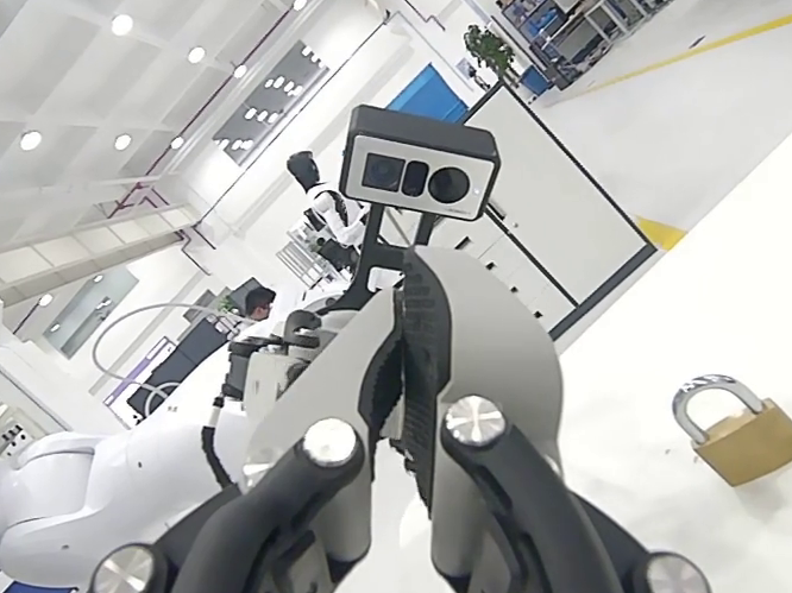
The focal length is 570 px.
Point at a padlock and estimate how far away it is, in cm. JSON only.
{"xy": [742, 439], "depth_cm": 27.2}
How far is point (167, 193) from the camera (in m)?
6.017
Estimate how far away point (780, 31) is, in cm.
280.4
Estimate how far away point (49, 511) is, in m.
0.382
